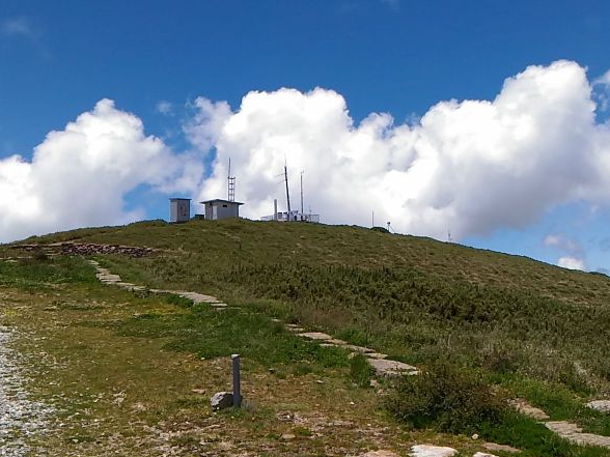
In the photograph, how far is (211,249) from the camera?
53.2 meters

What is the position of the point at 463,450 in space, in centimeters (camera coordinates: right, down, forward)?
(223, 312, 877)

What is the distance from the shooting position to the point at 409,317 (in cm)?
2659

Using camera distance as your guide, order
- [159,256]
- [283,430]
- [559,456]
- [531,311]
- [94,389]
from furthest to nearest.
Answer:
[159,256] → [531,311] → [94,389] → [283,430] → [559,456]

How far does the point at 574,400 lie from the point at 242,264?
31.3m

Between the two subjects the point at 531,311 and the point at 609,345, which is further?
the point at 531,311

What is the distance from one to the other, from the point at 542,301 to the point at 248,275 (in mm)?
18253

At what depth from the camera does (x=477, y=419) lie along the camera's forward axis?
9.78 metres

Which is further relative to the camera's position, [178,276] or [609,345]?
[178,276]

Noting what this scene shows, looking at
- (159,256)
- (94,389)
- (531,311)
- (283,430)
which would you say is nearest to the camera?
(283,430)

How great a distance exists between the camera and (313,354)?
15.2 meters

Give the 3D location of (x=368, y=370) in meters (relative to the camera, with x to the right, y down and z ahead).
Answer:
(1.38, 3.05, 13.44)

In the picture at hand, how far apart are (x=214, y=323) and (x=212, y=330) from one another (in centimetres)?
99

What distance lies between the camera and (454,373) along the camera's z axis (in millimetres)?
10608

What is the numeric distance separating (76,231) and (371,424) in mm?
58722

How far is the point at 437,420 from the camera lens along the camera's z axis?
998 centimetres

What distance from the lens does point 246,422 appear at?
10159mm

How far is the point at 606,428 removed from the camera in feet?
30.1

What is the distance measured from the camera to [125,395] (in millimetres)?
11971

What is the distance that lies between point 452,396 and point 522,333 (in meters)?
16.4

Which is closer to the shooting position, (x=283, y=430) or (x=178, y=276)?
(x=283, y=430)

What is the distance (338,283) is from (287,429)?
79.9ft

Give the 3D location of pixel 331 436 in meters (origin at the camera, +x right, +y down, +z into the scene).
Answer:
(0.40, 3.13, 9.46)
